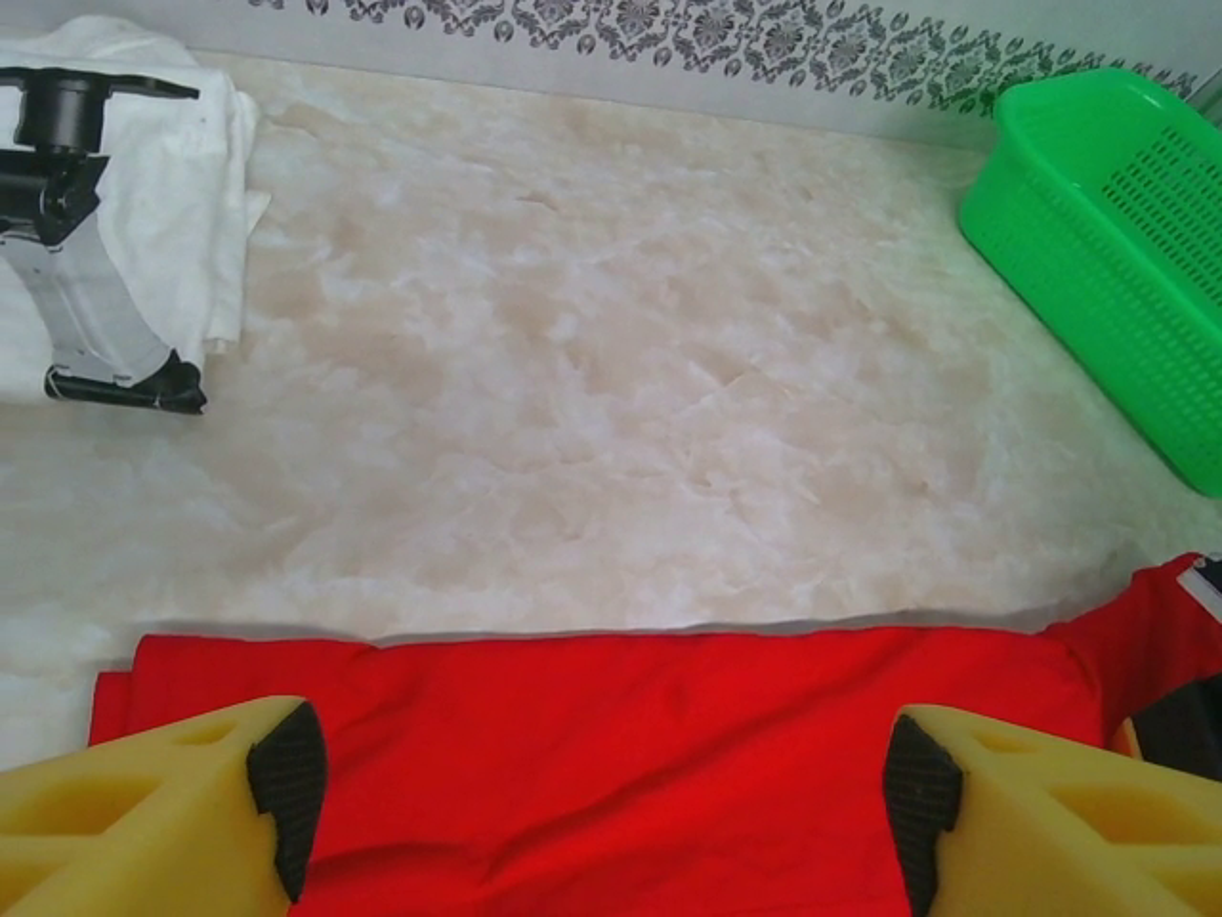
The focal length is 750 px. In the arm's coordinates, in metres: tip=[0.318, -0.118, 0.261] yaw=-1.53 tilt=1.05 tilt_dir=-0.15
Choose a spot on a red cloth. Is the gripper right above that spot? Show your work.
Red cloth: pixel (562, 774)
Going straight down, the gripper lands at: (408, 869)
Offset right in the image: about 0.060 m
Offset up in the image: about 0.038 m
Image right, in the arm's axes = (cos(yaw), sin(yaw)) = (cos(-1.53), sin(-1.53)) = (0.041, -0.999)
Image up, in the arm's axes = (-sin(yaw), cos(yaw)) = (0.999, 0.041)
Move = offset right * image right + offset up * image up = 0.060 * (0.041, -0.999) + 0.038 * (0.999, 0.041) = (0.040, -0.058) m
Goal = tip + move = (0.318, -0.118) + (0.040, -0.058) = (0.358, -0.176) m
Distance to move = sqrt(0.040^2 + (-0.058)^2) = 0.070 m
Lined up (within 0.02 m)? 0.070 >= 0.02, so no
